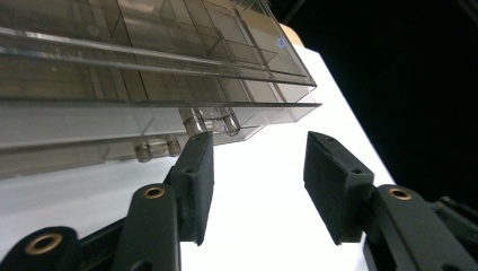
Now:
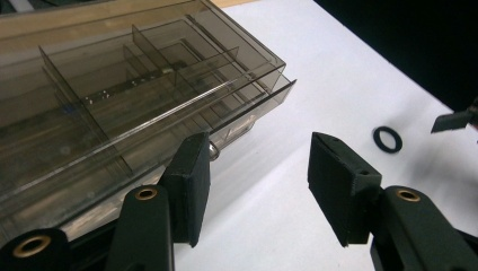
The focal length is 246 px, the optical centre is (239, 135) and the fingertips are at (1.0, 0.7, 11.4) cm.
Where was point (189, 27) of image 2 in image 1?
[231, 19]
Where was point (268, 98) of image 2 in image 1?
[283, 106]
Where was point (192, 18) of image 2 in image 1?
[238, 13]
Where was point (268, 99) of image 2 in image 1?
[283, 107]
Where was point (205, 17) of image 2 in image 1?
[255, 18]
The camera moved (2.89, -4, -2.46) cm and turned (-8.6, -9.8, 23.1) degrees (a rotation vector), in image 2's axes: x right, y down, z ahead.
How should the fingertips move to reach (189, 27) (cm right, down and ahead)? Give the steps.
Same point in image 1: (231, 19)
Lens distortion: small
With the camera's turn undone = (231, 19) rotated by (8.6, 9.8, -23.1) degrees = (217, -23)
Shift in y = -23 − 27 = -50 px
Pixels from centre = -23 − 135 = -158 px
Depth = (focal length × move down − pixels from centre × move ahead) / shift = (246 × (-4) − (-158) × (-2.46)) / (-50) = (-984 − 388.68) / (-50) = -1372.68 / (-50) = 27.5 cm
Right of the camera = (x − centre x) × depth / focal length = (189 − 239) × 27.5 / 246 = -5.6 cm
Down from the camera = (y − centre y) × depth / focal length = (27 − 135) × 27.5 / 246 = -12.1 cm
Offset = (right, down, depth) − fingertips = (-5.6, -12.1, 27.5) − (1.0, 0.7, 11.4) = (-6.6, -12.8, 16.1) cm
If I closed now, would that point be between the fingertips? no
